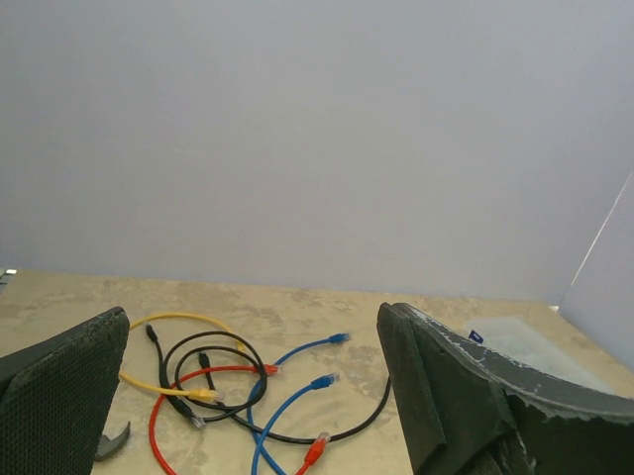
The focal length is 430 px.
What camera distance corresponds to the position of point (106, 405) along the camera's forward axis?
0.391 ft

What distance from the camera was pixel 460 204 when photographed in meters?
0.85

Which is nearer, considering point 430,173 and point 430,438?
point 430,438

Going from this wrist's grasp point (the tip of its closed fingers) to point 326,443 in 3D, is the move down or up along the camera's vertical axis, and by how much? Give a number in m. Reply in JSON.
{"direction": "down", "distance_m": 0.214}

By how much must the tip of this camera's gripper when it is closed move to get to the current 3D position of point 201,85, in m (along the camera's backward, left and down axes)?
(-0.497, 0.159, -0.260)

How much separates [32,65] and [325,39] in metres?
0.43

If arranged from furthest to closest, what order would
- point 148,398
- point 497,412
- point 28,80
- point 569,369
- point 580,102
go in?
1. point 580,102
2. point 569,369
3. point 28,80
4. point 148,398
5. point 497,412

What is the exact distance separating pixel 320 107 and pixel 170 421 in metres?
0.51

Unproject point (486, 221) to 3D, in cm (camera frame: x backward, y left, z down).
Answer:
(-88.5, -34.0, -3.3)

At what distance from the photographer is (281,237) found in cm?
78.8

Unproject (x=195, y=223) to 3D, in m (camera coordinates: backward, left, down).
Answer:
(-0.736, 0.214, -0.025)

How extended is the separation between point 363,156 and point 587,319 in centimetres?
64.4

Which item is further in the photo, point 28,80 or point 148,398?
point 28,80

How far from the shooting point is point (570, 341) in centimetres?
88.3

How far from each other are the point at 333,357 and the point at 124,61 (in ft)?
1.79

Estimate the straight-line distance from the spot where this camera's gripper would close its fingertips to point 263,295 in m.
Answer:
0.65

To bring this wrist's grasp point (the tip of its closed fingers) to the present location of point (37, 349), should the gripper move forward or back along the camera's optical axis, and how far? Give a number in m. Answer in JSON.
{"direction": "back", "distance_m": 0.054}

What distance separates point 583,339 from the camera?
0.91 meters

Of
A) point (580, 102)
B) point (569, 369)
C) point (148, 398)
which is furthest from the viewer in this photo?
point (580, 102)

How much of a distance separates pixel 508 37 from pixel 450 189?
27.0cm

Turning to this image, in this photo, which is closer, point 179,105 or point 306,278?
point 179,105

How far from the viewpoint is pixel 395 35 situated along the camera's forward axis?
685 mm

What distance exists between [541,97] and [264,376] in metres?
0.69

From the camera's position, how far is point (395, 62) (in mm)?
703

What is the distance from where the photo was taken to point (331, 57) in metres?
0.68

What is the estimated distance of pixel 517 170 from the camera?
33.48 inches

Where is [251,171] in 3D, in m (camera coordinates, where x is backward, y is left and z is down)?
(-0.721, 0.113, -0.112)
